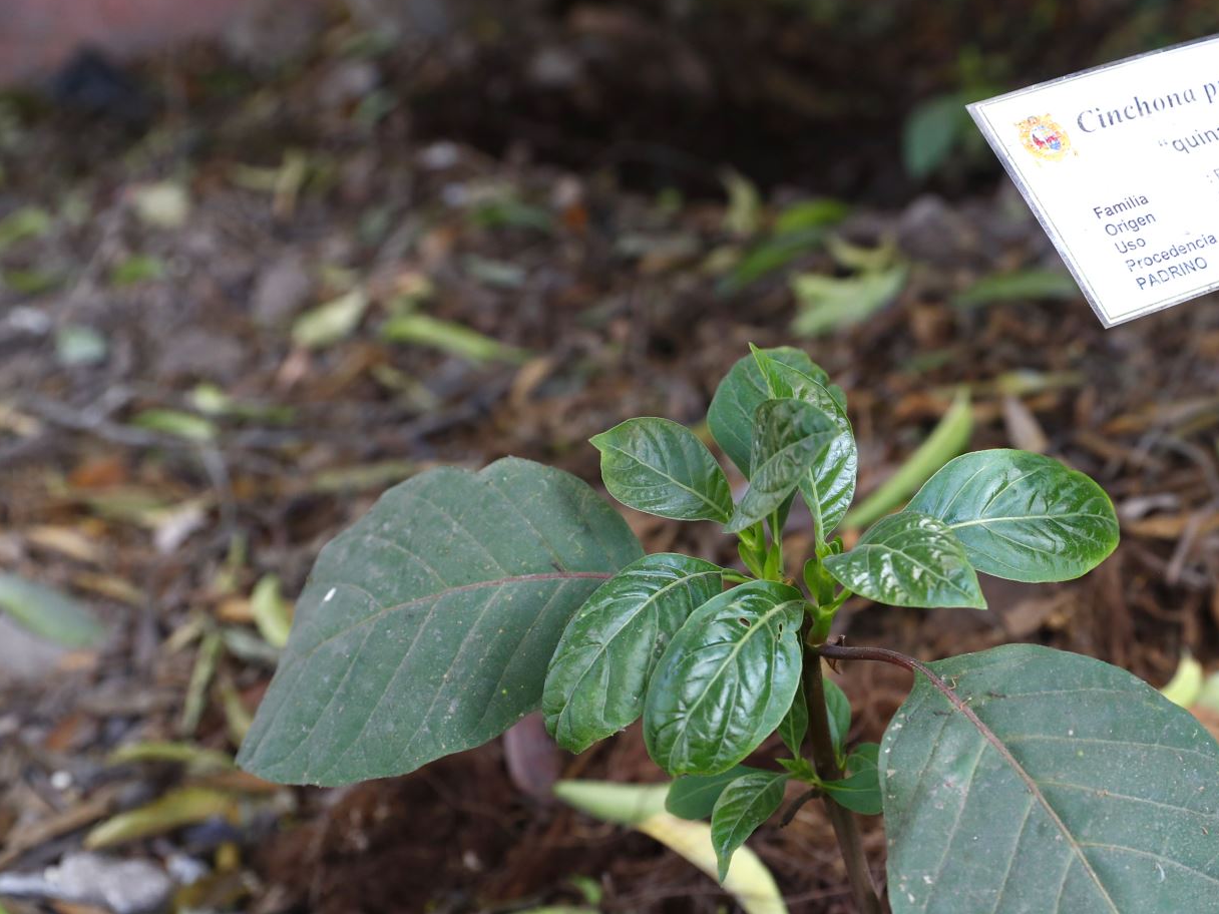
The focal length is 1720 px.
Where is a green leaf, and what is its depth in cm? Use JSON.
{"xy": [1095, 905], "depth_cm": 39.8}
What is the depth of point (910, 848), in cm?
40.0
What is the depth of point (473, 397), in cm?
89.2
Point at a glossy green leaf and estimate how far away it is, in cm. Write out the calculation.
Location: (433, 620)
Edge pixels: (260, 775), (588, 487)
Size in pixels = √((588 - 260)² + (775 - 487)²) = 436 px
Physical size ≈ 11.3 cm
Distance from the camera = focal length × physical size / size in pixels = 1720 × 11.3 / 436 = 44.6 cm
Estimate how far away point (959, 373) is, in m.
0.809
